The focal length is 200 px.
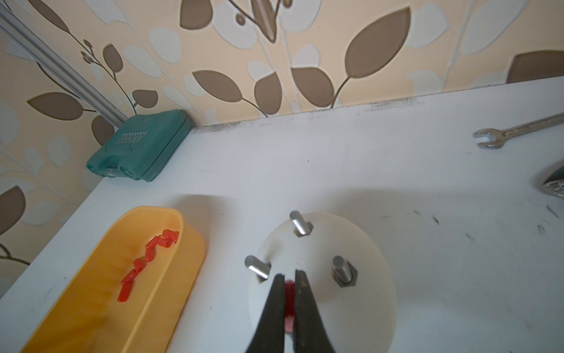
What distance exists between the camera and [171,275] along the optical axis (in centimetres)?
24.6

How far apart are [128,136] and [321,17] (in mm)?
557

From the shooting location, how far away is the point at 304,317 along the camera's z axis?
0.068 metres

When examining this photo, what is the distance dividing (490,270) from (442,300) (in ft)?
0.175

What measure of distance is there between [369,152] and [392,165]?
3.9 centimetres

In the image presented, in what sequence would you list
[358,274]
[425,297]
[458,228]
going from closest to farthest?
1. [358,274]
2. [425,297]
3. [458,228]

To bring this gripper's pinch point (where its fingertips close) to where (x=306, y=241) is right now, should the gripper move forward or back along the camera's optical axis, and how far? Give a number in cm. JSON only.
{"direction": "forward", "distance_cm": 4.8}

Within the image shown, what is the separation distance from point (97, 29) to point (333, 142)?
1.815 ft

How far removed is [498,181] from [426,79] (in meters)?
0.196

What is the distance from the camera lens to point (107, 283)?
0.316 meters

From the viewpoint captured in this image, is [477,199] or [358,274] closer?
[358,274]

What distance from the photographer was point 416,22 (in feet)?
0.950

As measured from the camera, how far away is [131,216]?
330mm

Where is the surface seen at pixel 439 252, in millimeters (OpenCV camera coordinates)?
(161, 79, 208)

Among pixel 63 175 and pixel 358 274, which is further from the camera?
pixel 63 175

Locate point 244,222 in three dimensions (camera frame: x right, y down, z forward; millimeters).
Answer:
(-67, 75, 316)

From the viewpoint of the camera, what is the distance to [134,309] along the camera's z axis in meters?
0.290

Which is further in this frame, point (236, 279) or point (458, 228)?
point (236, 279)

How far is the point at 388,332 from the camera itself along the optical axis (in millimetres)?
121

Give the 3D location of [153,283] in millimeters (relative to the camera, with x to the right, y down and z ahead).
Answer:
(-208, 161, 306)

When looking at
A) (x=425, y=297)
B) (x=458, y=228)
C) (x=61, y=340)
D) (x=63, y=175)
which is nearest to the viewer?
(x=425, y=297)

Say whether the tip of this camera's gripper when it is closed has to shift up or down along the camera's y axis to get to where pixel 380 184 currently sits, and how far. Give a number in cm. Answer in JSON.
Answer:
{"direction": "up", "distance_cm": 3.6}

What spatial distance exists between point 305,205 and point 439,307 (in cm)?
17.6

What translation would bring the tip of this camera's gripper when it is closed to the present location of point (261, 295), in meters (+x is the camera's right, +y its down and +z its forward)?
(-0.018, 0.029, 0.043)

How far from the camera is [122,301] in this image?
0.304m

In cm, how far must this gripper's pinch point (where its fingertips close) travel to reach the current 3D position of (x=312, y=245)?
4.9

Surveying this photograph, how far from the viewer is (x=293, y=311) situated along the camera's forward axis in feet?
0.271
